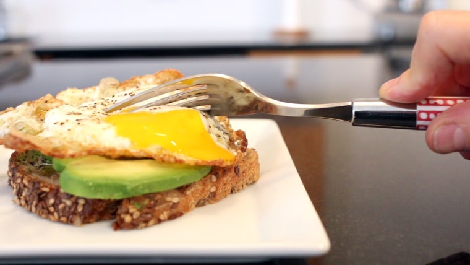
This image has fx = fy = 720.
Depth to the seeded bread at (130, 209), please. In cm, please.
It's about 31.6 cm away.
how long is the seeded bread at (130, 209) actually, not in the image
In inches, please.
It comes to about 4.4 in.
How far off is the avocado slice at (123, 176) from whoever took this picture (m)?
Roughly 0.316 m from the viewpoint.
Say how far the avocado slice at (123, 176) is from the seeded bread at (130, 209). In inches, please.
Close to 0.6 in.
